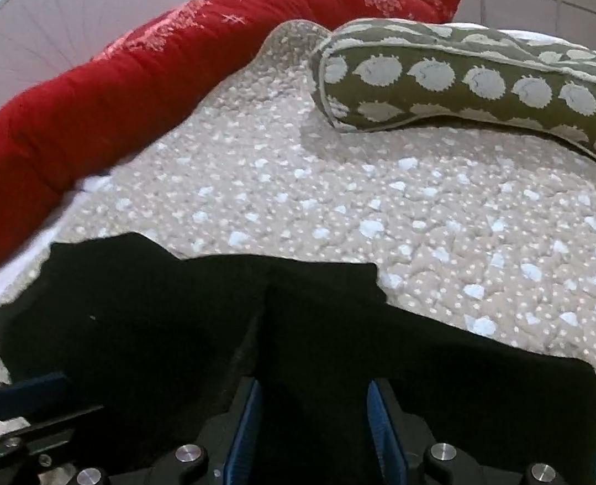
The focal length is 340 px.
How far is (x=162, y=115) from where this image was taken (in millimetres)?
448

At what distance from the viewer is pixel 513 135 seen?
293 mm

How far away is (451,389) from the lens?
12.6 centimetres

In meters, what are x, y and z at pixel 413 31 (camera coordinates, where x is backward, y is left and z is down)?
(-0.308, -0.121, -0.239)

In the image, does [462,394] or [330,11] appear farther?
[330,11]

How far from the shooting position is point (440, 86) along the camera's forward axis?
278mm

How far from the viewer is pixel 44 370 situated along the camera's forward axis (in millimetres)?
165

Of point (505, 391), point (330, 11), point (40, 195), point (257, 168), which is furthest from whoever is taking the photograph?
point (330, 11)

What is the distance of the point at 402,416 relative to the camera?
0.087 meters

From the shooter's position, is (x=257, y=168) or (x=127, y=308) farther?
(x=257, y=168)

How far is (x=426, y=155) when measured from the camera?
287mm

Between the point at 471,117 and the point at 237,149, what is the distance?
256 mm

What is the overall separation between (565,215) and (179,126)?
1.512 ft

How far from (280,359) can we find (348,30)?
0.337m

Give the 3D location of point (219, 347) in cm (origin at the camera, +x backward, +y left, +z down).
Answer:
(-16.6, 4.1, 5.3)

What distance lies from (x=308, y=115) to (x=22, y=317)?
0.378 metres

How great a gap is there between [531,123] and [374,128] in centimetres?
16.7

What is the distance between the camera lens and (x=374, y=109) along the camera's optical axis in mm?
319

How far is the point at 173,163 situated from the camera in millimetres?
381

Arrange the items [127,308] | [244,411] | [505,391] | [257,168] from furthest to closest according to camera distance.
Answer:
[257,168] > [127,308] > [505,391] > [244,411]

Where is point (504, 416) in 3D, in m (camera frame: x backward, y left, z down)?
(-0.111, -0.088, 0.070)

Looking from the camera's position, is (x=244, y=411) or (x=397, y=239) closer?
(x=244, y=411)

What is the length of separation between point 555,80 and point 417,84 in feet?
0.463
